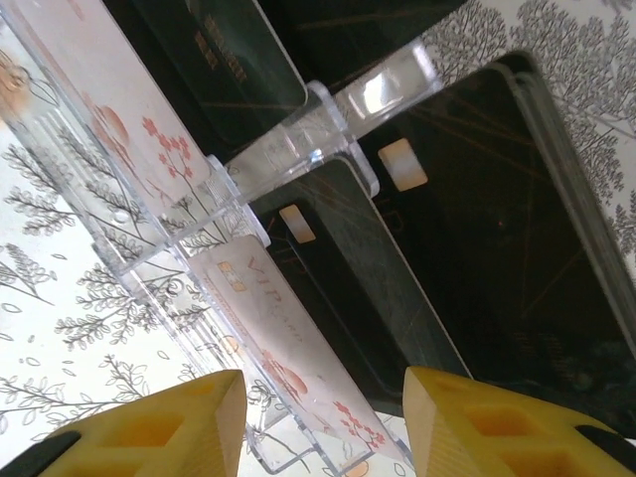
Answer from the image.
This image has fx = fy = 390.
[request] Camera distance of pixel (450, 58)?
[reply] 18.2 centimeters
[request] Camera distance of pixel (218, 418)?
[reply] 7.1 centimeters
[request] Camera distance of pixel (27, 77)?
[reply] 14.5 centimeters
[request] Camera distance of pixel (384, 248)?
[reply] 8.8 centimeters
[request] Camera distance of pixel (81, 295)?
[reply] 15.8 centimeters
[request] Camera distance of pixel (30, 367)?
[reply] 15.7 centimeters
